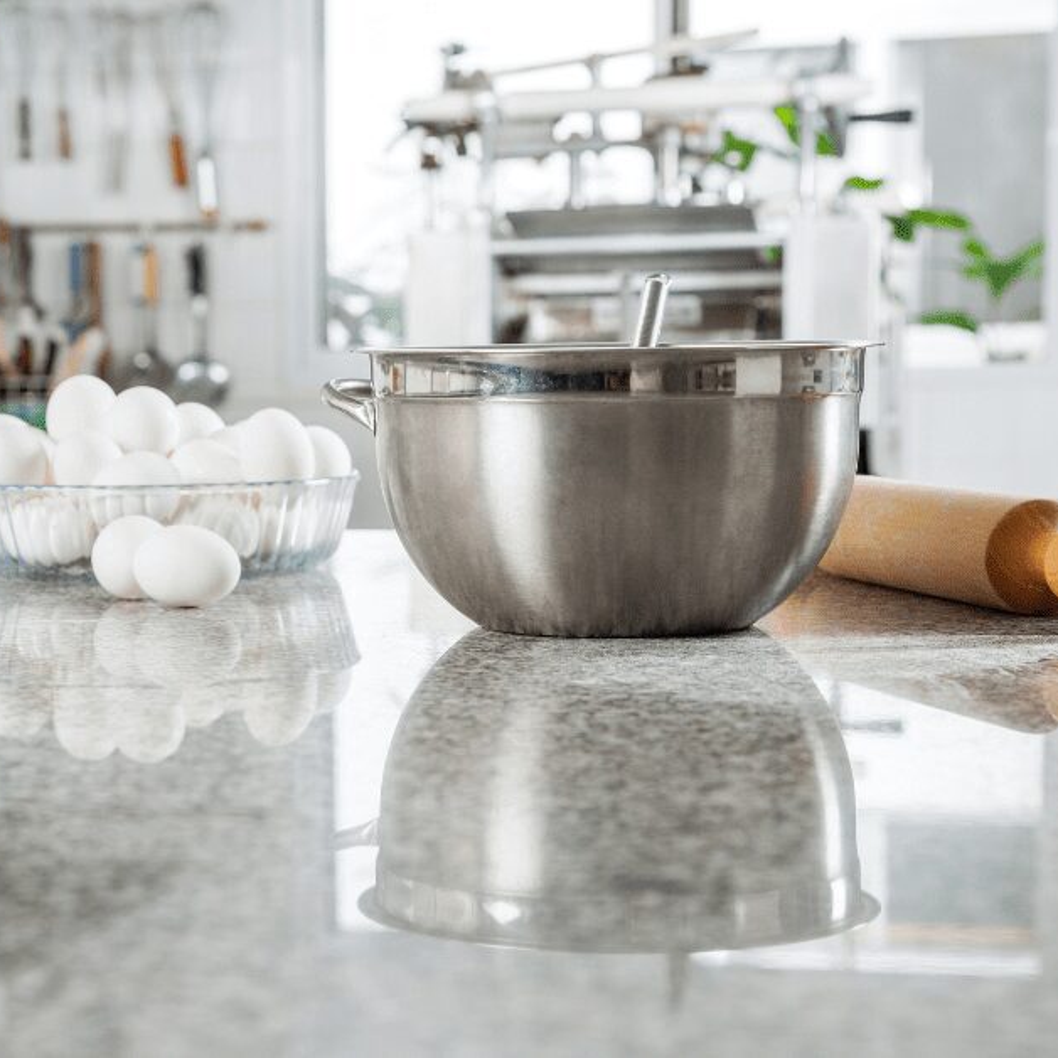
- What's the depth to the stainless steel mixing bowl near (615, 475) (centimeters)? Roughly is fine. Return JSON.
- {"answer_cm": 131}
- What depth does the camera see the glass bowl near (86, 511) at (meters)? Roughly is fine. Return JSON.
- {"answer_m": 1.57}
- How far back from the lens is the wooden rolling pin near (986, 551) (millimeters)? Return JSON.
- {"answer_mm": 1423}
